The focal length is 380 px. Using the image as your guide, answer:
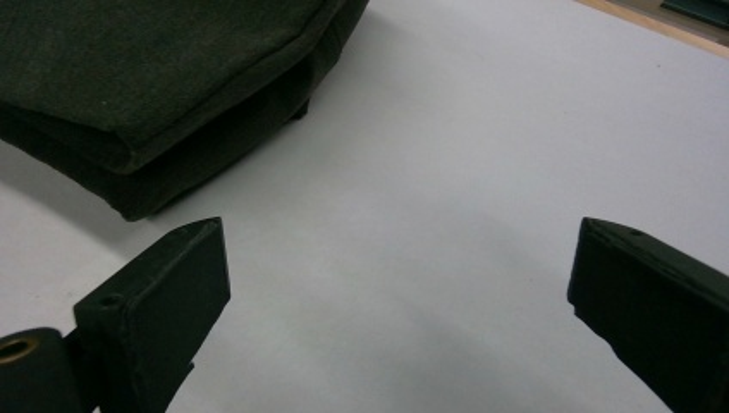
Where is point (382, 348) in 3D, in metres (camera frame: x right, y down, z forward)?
(0.006, 0.048, 0.127)

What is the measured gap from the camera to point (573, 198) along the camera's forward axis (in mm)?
182

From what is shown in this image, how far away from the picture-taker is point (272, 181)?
0.161m

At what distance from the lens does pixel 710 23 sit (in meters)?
1.058

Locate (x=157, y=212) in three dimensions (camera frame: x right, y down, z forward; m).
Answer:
(-0.079, 0.002, 0.143)

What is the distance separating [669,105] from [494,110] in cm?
13.3

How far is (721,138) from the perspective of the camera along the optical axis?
0.758 ft

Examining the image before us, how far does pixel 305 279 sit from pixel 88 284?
0.072 metres

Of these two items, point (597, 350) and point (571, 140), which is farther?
point (571, 140)

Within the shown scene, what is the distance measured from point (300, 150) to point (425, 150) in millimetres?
62

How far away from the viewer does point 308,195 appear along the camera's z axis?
0.523 ft

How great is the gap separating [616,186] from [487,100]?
0.083 m

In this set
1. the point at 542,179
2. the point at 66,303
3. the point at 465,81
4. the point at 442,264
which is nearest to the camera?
the point at 66,303

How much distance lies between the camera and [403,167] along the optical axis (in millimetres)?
177

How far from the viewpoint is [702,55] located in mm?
294

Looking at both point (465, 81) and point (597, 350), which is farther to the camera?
point (465, 81)

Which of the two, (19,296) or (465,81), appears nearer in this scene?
(19,296)

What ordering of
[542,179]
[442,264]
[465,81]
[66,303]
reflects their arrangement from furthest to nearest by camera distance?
[465,81], [542,179], [442,264], [66,303]

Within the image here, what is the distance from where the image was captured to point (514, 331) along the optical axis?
0.449ft

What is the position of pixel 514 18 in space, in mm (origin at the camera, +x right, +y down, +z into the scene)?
(116, -144, 285)

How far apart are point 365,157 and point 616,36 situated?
25.4cm

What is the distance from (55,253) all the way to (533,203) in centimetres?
19.4

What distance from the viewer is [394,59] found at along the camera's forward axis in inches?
9.08
